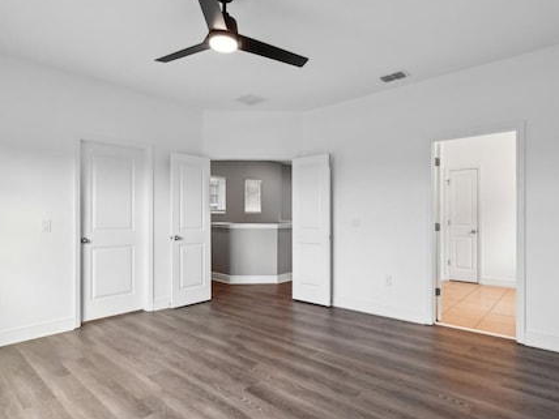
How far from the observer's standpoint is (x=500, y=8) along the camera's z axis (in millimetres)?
2691

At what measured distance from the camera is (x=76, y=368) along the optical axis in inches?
105

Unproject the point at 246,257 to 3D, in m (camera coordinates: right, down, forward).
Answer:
(-0.63, 0.92, 6.40)

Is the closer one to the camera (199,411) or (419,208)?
(199,411)

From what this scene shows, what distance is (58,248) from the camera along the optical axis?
3596mm

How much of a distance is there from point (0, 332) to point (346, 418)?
3.24 metres

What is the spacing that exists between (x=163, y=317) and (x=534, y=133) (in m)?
4.31

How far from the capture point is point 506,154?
6.03 meters

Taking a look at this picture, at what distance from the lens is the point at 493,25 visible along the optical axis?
2.92 m

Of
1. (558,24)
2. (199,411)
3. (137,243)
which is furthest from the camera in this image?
(137,243)

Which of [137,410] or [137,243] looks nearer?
[137,410]

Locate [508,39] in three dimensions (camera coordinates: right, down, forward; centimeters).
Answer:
(198, -146, 314)

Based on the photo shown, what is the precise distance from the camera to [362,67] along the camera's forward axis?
369 cm

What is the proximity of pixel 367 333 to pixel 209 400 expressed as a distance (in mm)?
1938

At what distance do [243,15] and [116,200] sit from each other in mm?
2605

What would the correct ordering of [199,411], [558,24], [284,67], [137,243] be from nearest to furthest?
[199,411]
[558,24]
[284,67]
[137,243]

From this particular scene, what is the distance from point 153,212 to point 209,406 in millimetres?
2857

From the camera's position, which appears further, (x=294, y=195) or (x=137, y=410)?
(x=294, y=195)

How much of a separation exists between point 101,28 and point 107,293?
9.17 ft

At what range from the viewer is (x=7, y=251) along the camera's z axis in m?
3.25

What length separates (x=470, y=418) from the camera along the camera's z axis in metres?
2.03

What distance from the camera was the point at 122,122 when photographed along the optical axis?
421cm

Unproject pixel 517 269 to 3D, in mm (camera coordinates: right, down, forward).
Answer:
(2284, 588, 3364)
